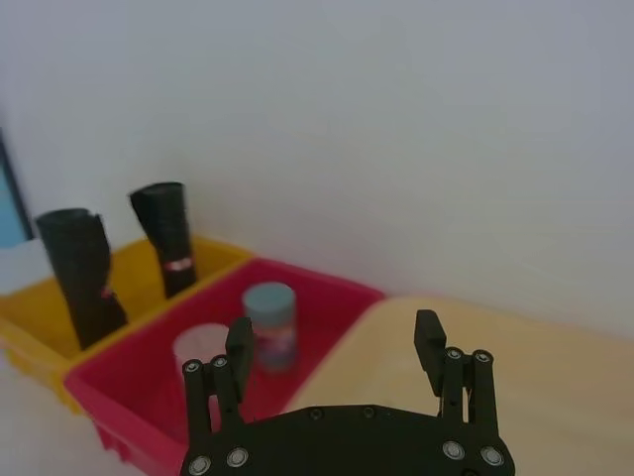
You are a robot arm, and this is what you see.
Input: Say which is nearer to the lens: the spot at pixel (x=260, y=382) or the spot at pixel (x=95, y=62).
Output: spot at pixel (x=260, y=382)
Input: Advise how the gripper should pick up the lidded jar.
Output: Close the fingers gently around its sides and lift it straight up until it clears the bin walls.
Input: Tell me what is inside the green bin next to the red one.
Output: The bin next to the red one is yellow, not green, and it holds two black objects that look like boots.
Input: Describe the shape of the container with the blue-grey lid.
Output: A short, upright cylinder
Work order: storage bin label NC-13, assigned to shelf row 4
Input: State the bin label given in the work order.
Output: NC-13
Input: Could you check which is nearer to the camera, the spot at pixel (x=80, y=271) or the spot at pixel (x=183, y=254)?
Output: spot at pixel (x=80, y=271)
